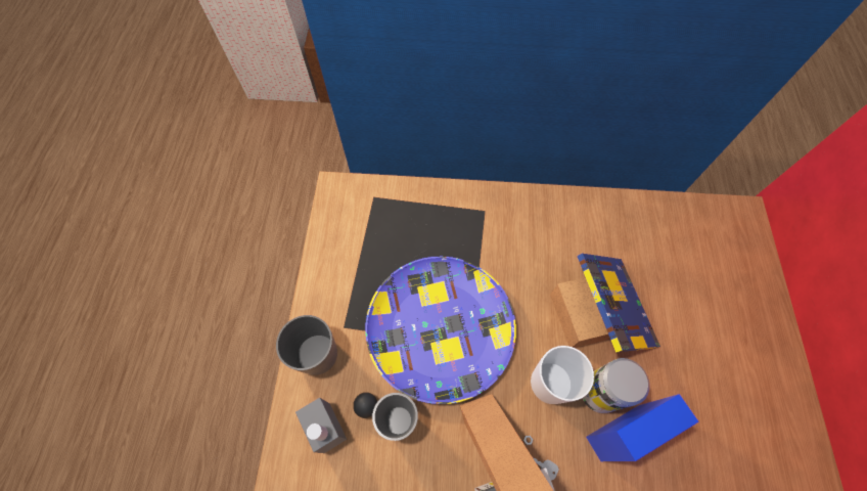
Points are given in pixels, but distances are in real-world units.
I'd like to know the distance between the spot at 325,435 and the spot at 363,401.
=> about 0.083 meters
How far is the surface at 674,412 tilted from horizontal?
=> about 0 deg
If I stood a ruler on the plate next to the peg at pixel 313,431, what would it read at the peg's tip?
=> about 0.045 meters
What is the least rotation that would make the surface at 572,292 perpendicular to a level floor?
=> about 90 deg
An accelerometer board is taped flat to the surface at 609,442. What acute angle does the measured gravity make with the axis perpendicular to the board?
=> about 90 deg
